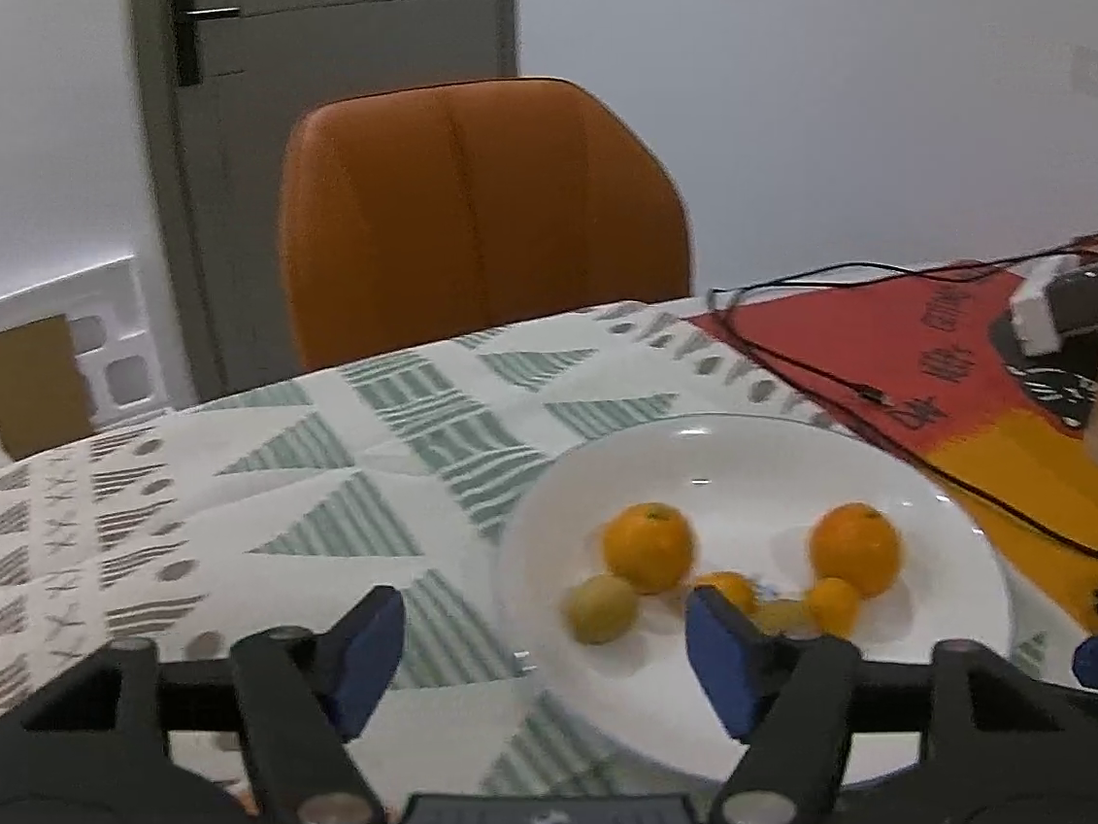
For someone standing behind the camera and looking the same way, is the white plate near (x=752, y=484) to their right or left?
Right
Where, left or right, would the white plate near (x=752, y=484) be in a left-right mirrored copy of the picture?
Left
